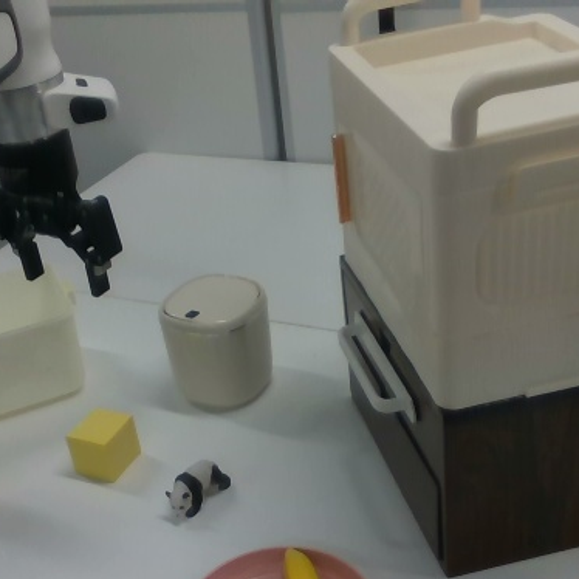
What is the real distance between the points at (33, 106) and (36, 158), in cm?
5.0
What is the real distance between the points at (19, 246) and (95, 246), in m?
0.11
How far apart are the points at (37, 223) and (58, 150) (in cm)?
8.8
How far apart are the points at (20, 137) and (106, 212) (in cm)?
10.5
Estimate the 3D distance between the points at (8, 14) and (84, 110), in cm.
11.4
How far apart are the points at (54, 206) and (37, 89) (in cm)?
11.8
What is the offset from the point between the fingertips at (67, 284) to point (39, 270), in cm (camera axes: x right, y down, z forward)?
-3.4, -1.7, 2.2
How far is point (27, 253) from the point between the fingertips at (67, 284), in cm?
5.3
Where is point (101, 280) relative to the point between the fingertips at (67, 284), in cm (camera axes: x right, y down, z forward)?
4.2, 0.1, -4.2
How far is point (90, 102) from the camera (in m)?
0.85
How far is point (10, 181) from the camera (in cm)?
87.7
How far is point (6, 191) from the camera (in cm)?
88.9
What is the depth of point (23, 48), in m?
0.81
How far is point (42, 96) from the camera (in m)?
0.83
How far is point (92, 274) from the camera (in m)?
0.93
